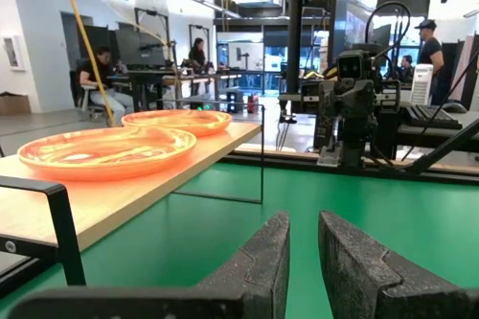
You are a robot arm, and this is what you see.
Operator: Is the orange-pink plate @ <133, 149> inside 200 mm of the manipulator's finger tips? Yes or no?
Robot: No
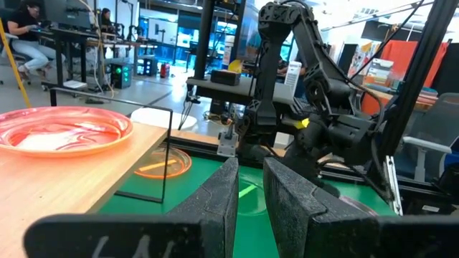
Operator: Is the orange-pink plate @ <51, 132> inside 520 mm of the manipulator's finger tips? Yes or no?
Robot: Yes
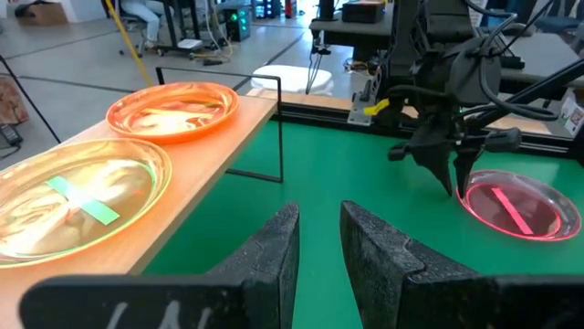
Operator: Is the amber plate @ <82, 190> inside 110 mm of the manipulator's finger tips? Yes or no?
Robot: No
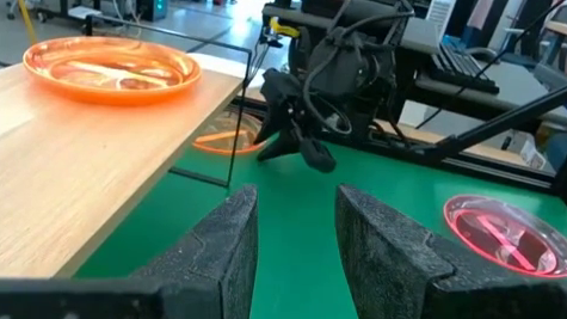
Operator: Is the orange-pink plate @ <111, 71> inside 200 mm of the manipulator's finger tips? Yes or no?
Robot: No
